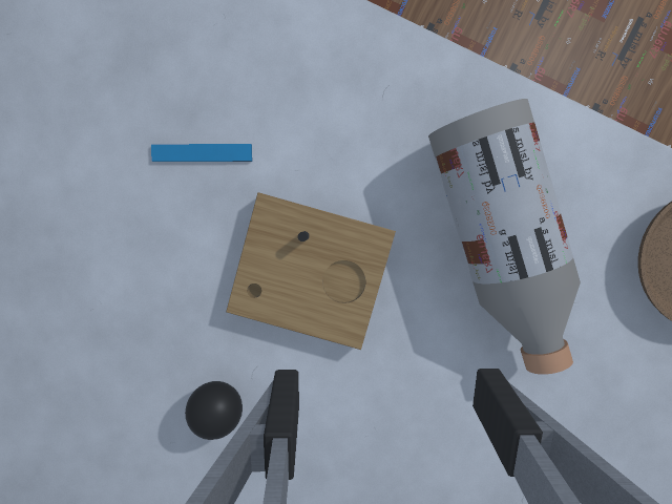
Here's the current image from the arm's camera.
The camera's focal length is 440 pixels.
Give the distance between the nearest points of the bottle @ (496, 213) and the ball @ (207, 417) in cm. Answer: 18.2 centimeters
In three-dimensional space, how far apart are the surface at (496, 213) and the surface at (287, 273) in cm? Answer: 14.3 centimeters
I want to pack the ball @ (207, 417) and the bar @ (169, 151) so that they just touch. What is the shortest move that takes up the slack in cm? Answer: 16.0 centimeters
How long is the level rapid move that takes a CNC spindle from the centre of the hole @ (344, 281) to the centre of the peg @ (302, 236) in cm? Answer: 4.3 centimeters
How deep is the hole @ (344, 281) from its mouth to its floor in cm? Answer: 0.4 centimeters
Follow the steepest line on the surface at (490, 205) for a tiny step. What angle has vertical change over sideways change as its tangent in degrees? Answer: 30 deg
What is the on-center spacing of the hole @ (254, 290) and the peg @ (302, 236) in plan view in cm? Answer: 5.3 centimeters
